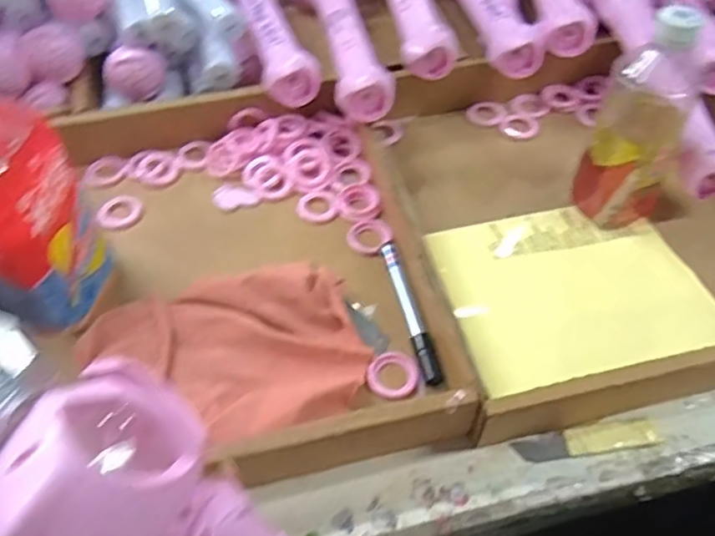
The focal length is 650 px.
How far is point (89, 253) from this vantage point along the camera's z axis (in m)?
0.509

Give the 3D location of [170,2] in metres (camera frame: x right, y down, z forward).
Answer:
(-0.183, -0.260, 0.635)

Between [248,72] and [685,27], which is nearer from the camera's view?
[685,27]

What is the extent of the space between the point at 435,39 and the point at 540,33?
103 millimetres

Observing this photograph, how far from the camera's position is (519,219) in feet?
1.895

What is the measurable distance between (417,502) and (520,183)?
0.320 m

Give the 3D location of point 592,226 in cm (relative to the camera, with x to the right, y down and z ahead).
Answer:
(21.1, -3.7, 58.0)

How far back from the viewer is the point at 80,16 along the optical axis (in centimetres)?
61.9

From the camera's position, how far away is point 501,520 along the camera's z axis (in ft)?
1.425

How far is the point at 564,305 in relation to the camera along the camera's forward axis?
0.518 m

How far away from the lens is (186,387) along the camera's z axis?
1.497ft

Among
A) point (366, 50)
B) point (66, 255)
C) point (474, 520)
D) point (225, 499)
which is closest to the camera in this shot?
point (225, 499)

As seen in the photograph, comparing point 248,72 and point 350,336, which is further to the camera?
point 248,72

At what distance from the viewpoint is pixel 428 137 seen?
25.74 inches

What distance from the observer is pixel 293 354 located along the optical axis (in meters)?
0.490

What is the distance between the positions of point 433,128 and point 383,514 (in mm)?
387

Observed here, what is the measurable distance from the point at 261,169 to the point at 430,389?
10.86 inches

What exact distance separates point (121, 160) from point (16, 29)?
0.161 m

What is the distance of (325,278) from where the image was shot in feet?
1.701

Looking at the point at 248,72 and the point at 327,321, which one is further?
the point at 248,72

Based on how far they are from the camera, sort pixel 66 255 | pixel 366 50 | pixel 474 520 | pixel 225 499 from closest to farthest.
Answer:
pixel 225 499
pixel 474 520
pixel 66 255
pixel 366 50

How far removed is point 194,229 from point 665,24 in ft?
1.342

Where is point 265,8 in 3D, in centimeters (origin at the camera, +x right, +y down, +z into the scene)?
(-9.6, -26.9, 67.1)
